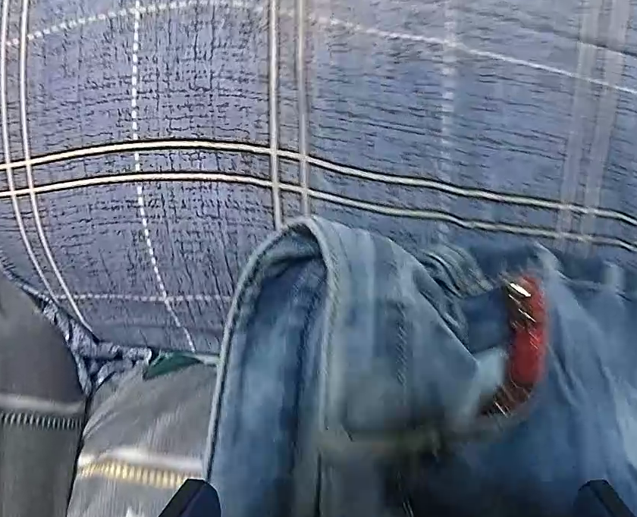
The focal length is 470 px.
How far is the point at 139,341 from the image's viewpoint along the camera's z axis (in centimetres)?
27.7

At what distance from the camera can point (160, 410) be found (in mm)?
244

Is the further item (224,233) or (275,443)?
(224,233)

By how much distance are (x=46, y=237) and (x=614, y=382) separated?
321 millimetres

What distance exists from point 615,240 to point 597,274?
0.023 metres

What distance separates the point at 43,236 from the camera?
0.766 feet

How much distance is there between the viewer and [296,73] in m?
0.198

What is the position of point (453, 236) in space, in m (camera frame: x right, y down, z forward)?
(0.066, -0.012, 0.223)

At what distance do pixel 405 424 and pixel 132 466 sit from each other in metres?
0.147

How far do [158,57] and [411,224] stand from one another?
148 millimetres

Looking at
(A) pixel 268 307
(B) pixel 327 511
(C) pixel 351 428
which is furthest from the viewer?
(A) pixel 268 307

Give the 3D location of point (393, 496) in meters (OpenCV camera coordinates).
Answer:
(0.030, 0.099, 0.175)

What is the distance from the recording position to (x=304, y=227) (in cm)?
21.1

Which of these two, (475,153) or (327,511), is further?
(475,153)

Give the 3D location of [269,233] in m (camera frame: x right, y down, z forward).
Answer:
(-0.024, -0.012, 0.228)

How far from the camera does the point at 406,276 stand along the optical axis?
20.3 centimetres

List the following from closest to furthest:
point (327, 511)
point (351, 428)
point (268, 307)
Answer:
point (327, 511)
point (351, 428)
point (268, 307)

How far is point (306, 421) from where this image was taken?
0.663 ft

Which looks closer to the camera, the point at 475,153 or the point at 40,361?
the point at 475,153

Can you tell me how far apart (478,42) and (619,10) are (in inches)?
3.15

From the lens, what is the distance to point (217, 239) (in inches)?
9.05

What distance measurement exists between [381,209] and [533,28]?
11.6 centimetres

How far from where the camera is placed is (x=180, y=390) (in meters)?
0.254
